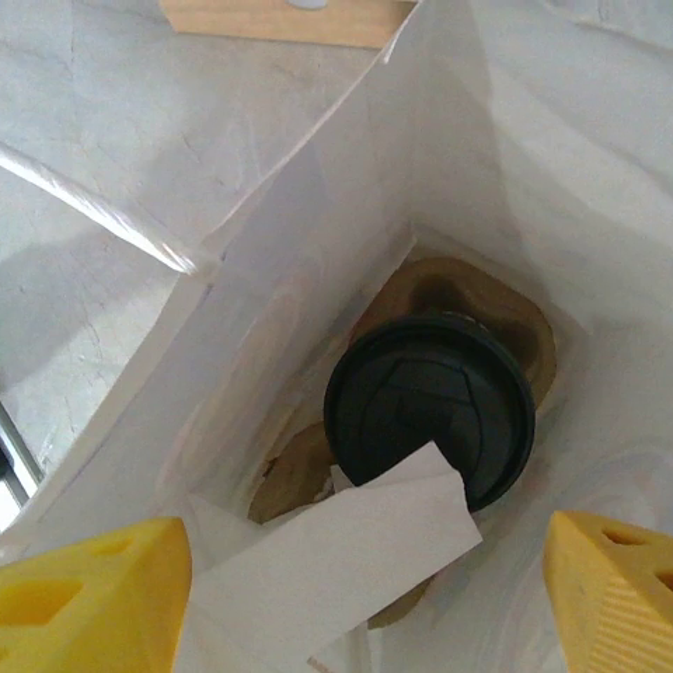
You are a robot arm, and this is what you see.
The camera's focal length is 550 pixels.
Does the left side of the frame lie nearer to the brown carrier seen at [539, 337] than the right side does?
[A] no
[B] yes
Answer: [A] no
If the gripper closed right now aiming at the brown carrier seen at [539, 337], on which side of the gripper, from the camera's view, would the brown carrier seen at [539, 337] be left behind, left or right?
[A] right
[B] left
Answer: [A] right
